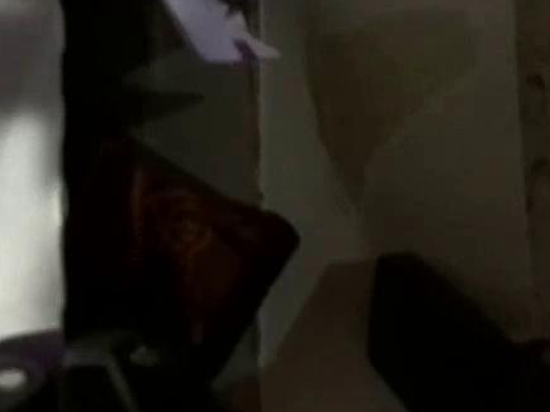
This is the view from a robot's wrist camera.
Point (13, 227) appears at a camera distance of 144 millimetres.
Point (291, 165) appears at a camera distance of 187 millimetres.
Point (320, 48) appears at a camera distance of 183 millimetres.
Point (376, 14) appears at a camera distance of 178 millimetres.
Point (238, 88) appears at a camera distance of 183 millimetres.
